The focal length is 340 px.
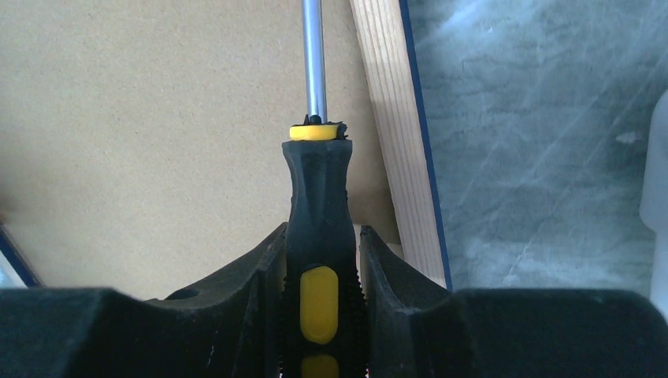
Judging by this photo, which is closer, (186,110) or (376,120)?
(376,120)

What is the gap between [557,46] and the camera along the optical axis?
10.9cm

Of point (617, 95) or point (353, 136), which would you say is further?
point (353, 136)

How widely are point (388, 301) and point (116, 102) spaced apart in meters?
0.171

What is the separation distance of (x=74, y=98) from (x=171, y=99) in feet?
0.209

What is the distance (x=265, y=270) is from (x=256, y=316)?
0.013m

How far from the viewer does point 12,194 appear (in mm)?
236

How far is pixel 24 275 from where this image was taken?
0.272 metres

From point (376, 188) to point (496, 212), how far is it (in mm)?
50

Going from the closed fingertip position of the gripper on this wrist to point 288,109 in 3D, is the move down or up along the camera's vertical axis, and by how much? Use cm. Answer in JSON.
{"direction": "up", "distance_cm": 5.1}

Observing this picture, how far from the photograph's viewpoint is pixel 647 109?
0.356ft

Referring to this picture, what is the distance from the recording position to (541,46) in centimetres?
11.0

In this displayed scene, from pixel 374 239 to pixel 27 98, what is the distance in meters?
0.211

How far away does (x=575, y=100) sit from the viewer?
4.48 inches

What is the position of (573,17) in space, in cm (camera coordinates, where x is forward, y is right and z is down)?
(10.5, 7.2, -5.3)

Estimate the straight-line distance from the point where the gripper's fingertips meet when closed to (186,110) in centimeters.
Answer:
8.7

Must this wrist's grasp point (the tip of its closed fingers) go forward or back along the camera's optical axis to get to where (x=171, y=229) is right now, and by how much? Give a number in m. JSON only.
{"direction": "forward", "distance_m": 0.047}

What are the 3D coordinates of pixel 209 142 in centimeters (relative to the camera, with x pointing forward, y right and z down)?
(16.2, -6.2, -2.1)

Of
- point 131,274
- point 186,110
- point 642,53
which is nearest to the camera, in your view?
point 642,53

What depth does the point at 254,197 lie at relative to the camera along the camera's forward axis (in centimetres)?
16.7

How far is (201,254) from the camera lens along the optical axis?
0.197 m

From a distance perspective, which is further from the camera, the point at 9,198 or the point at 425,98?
the point at 9,198

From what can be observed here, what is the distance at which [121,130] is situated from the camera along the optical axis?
177 millimetres

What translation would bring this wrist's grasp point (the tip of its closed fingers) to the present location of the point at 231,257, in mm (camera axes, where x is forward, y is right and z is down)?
(41, -55, 20)

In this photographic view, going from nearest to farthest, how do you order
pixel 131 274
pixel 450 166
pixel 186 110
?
1. pixel 450 166
2. pixel 186 110
3. pixel 131 274

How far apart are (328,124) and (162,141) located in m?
0.106

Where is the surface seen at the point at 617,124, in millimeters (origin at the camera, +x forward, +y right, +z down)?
(113, 93, -21)
